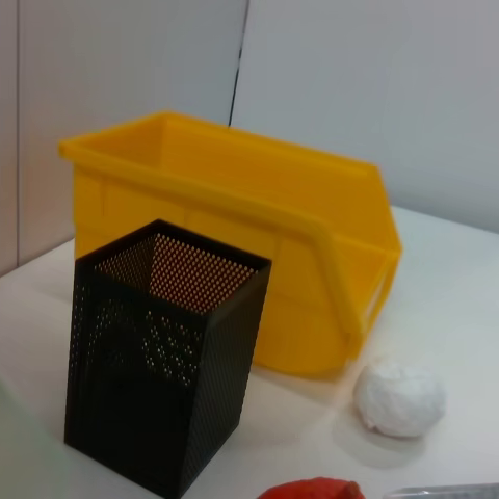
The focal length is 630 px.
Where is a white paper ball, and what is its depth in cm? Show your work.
Position in the image: (398, 399)
Edges: (391, 434), (408, 366)
Size in the image = √((408 − 391)² + (434 − 366)²) = 70 px
Actual size ≈ 4.1 cm
Distance from the camera = focal length × actual size / size in the image = 630 × 4.1 / 70 = 36.9 cm
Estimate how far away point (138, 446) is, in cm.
31.0
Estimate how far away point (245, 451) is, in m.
0.351
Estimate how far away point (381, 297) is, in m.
0.468
